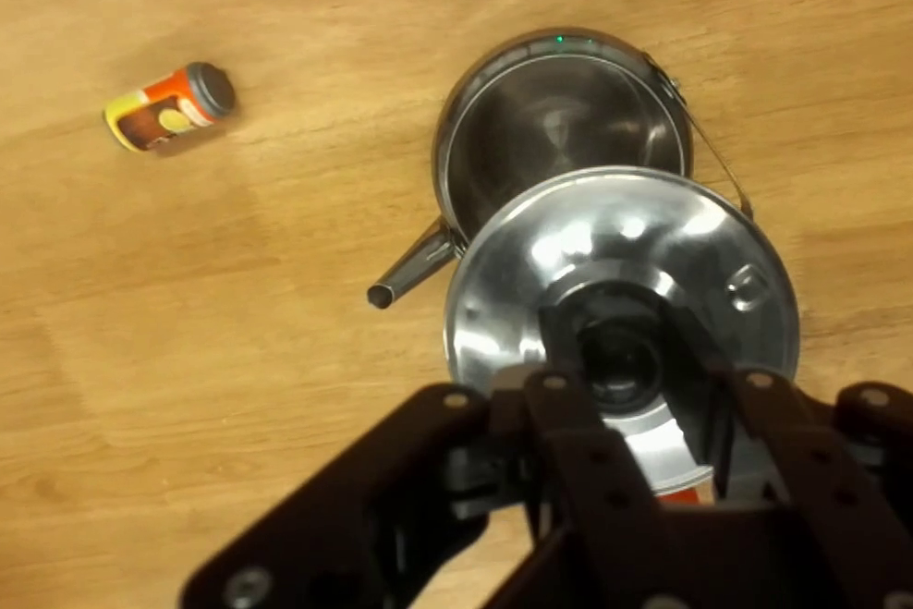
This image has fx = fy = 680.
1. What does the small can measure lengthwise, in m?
Roughly 0.060 m.
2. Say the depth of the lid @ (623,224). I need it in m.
The camera is 0.178 m from the lid @ (623,224).
